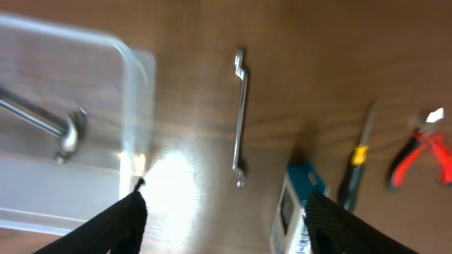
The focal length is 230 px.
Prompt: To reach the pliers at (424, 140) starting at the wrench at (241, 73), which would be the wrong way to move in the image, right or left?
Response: Left.

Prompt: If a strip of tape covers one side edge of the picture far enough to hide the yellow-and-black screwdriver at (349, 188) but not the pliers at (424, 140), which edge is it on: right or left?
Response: Left.

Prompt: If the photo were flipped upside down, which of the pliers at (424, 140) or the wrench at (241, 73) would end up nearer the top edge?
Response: The pliers.

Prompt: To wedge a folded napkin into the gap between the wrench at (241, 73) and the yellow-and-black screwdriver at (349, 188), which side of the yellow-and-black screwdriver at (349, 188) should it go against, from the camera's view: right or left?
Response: Left.

